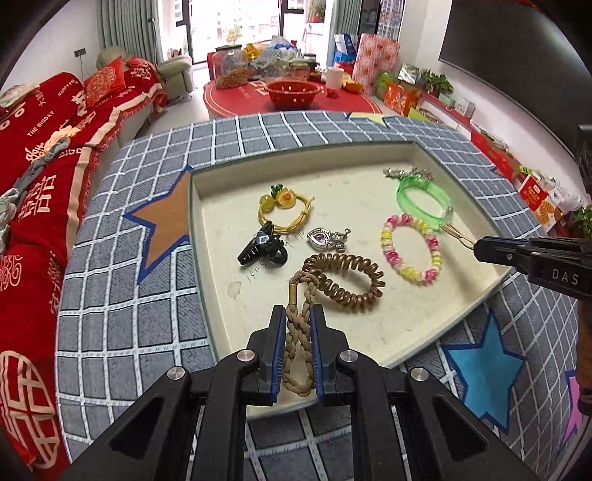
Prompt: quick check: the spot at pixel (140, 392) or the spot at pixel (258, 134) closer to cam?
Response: the spot at pixel (140, 392)

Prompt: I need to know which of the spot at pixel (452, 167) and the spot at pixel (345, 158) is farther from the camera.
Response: the spot at pixel (452, 167)

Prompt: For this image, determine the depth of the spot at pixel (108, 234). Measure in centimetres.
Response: 18.9 centimetres

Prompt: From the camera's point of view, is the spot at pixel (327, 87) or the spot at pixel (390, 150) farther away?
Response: the spot at pixel (327, 87)

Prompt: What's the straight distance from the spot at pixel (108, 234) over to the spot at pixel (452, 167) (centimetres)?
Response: 50.0 centimetres

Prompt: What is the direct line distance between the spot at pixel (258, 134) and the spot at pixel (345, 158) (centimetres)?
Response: 14.0 centimetres

